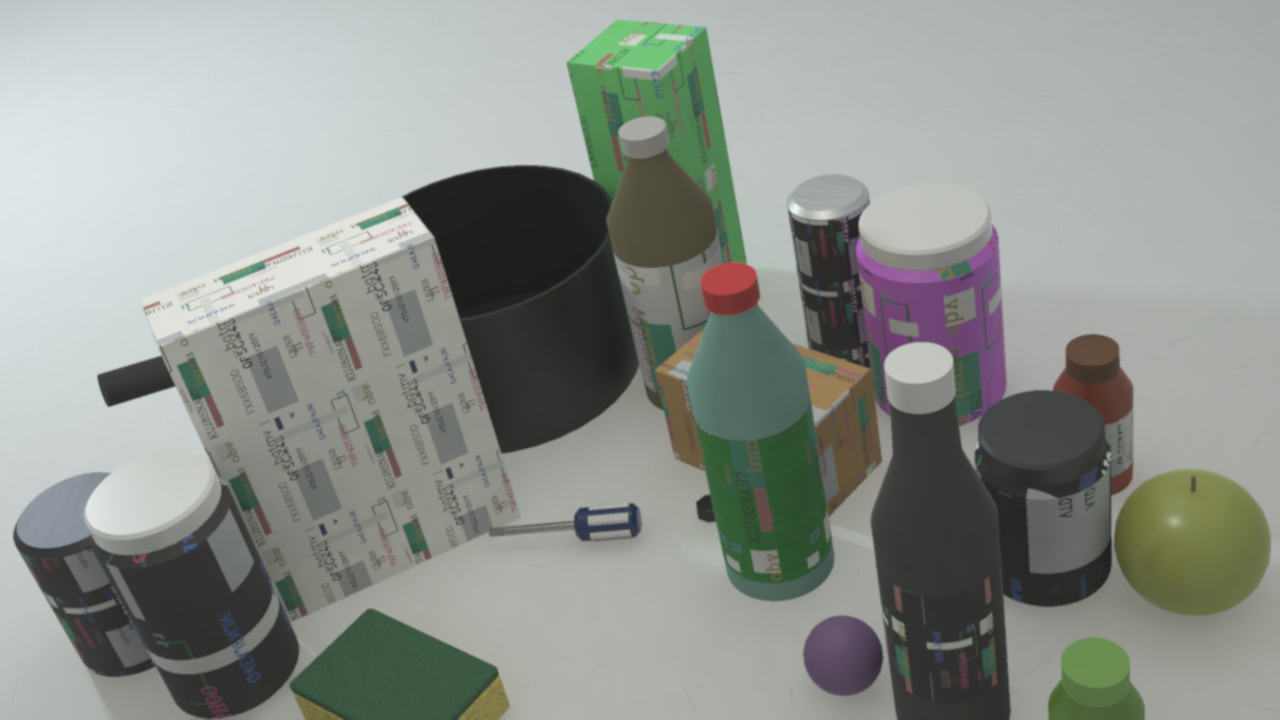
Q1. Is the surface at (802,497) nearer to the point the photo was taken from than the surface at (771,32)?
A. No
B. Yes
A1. B

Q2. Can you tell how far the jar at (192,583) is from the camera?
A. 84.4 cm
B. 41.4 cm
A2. A

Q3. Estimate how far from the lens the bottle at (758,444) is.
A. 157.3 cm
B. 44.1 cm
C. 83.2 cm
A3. C

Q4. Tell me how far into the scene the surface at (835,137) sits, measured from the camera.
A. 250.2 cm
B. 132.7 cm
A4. B

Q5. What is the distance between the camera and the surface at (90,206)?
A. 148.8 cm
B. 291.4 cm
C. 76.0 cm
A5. A

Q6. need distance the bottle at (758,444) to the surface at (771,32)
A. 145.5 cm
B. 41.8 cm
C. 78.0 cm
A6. C

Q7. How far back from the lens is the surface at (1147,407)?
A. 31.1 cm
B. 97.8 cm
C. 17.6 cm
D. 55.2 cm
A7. B

